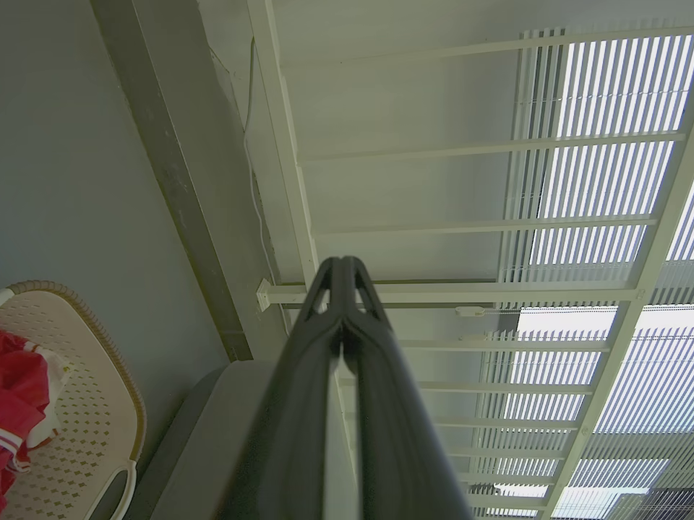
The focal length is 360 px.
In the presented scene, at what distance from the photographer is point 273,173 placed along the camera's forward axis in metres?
0.995

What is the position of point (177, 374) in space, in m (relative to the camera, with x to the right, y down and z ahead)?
(-0.360, 0.244, 0.734)

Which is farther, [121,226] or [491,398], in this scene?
[491,398]

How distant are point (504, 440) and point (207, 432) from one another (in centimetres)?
115.7

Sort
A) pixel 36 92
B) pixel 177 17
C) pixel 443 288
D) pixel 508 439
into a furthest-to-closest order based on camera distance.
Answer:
pixel 508 439 → pixel 443 288 → pixel 177 17 → pixel 36 92

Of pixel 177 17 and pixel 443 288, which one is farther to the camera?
pixel 443 288

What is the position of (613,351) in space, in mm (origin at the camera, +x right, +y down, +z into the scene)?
(732, 252, 995)

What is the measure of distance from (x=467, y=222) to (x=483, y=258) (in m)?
0.282

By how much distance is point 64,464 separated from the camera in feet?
1.359

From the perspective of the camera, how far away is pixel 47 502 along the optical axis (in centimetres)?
38.1

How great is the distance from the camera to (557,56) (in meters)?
0.745

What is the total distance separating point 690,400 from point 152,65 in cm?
185.2

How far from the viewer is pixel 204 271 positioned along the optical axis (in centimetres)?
79.8

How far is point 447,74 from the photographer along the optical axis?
85.2 cm

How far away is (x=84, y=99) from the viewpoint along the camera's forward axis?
1.653 feet

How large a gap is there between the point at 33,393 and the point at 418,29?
957 millimetres

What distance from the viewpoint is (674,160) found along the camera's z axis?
28.34 inches

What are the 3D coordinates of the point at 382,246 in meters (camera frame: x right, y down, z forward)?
(0.107, -0.043, 1.110)

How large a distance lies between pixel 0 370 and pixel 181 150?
0.446m

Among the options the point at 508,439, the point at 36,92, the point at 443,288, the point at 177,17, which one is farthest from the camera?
the point at 508,439

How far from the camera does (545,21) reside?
2.499 ft

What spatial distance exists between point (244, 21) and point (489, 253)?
0.880 m

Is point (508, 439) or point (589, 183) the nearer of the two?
point (589, 183)
